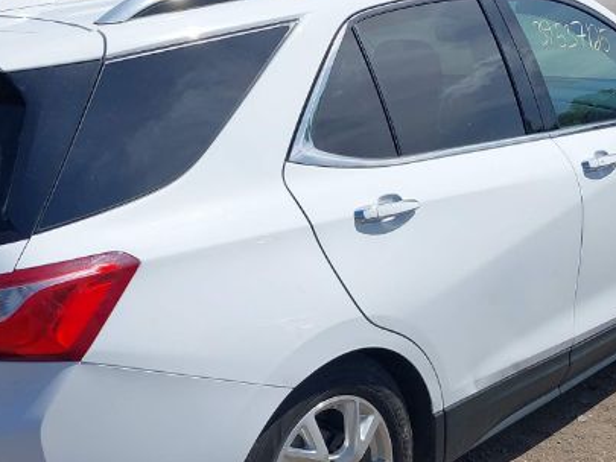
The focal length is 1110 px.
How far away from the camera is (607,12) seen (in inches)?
189

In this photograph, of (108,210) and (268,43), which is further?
(268,43)

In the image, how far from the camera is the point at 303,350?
2932mm

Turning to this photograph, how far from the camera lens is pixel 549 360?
399 cm

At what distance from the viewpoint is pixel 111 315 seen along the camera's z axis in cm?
257

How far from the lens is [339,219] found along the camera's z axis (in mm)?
3120

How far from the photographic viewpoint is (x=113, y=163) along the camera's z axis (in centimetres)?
272

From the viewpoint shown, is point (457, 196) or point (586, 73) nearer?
point (457, 196)

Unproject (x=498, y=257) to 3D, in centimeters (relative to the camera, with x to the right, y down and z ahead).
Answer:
(62, 9, 365)

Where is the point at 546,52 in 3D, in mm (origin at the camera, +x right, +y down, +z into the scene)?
(882, -658, 4220)

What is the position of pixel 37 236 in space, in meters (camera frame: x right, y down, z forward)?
(-0.62, 0.01, 2.55)

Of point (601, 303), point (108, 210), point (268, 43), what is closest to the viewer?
point (108, 210)

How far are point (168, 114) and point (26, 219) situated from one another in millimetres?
505

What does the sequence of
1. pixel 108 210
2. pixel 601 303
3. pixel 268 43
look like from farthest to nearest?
pixel 601 303, pixel 268 43, pixel 108 210

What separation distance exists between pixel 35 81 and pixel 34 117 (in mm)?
97

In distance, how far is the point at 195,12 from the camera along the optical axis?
312 centimetres

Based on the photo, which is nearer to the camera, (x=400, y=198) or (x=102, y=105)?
(x=102, y=105)

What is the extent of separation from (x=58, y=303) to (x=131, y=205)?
1.08 ft

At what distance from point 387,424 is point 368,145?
84cm

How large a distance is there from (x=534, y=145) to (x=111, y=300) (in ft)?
6.27

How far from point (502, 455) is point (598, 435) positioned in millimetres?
433

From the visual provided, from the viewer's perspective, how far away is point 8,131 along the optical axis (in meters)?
2.66

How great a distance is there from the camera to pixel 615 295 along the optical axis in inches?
171
